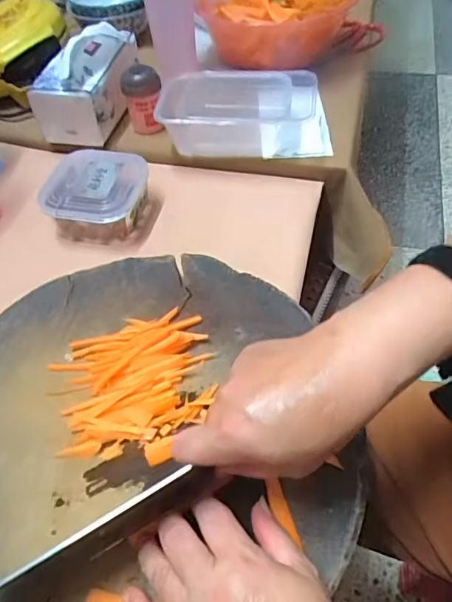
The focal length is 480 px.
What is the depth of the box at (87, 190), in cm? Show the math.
Edges: (38, 197), (147, 197)
True size ≈ 13.1 cm
Size in the image = 147 − 38 = 109 px
Distance = focal length × true size ÷ size in the image = 480 × 13.1 ÷ 109 = 57.7 cm
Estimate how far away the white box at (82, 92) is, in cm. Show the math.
Edges: (98, 23), (98, 148)
True size ≈ 16.9 cm
Size in the image = 148 − 23 = 125 px
Distance = focal length × true size ÷ size in the image = 480 × 16.9 ÷ 125 = 64.9 cm
